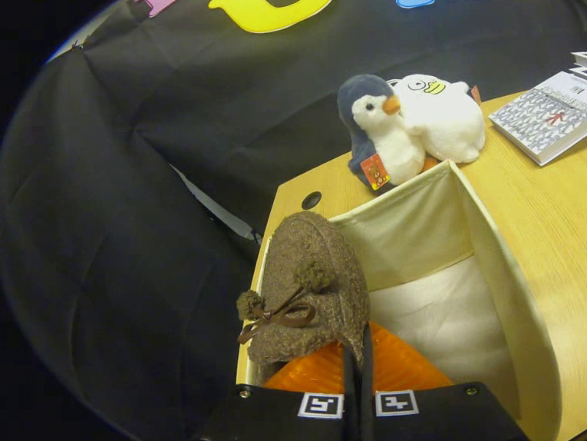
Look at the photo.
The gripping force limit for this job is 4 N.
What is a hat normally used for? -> A hat is worn on the head for warmth or protection.
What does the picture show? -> A gripper with orange fingers is at a brown knitted-looking hat by a cream fabric bin, with two plush toys and a book on a wooden table.
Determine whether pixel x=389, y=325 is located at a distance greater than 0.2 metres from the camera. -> yes
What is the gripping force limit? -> The gripping force limit is 4 N.
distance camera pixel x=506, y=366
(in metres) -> about 0.145 metres
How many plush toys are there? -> There are two plush toys.
